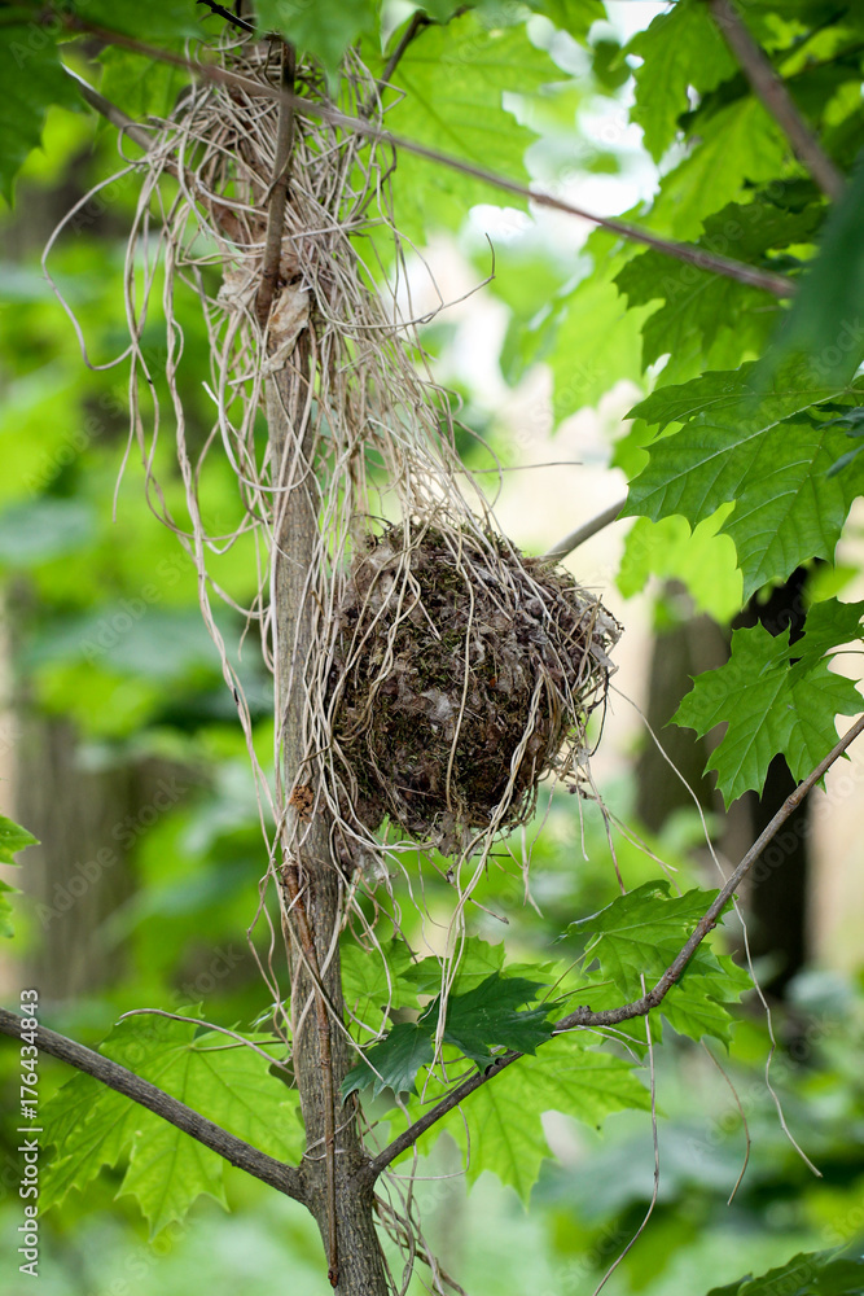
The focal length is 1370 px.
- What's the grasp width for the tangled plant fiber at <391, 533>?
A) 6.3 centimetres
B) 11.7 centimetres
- B
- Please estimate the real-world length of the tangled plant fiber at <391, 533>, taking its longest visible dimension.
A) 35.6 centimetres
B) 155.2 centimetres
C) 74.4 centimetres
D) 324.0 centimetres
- A
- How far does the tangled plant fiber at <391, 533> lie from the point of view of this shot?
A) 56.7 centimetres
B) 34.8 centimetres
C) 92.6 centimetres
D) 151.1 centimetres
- A
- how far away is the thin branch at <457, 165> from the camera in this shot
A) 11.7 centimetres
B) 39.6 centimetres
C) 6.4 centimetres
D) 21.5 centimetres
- B
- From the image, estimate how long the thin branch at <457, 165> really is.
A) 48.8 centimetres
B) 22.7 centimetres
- B
